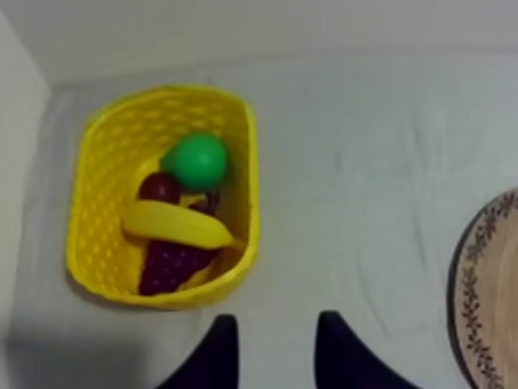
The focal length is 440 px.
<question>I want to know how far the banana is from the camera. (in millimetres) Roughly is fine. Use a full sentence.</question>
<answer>The banana is at a depth of 448 millimetres.</answer>
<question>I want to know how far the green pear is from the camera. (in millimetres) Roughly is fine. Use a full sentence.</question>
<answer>The green pear is at a depth of 489 millimetres.</answer>
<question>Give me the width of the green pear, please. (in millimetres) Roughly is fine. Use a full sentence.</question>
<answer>The green pear measures 69 millimetres across.</answer>
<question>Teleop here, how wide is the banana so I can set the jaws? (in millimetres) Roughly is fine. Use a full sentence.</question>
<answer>The banana measures 37 millimetres across.</answer>
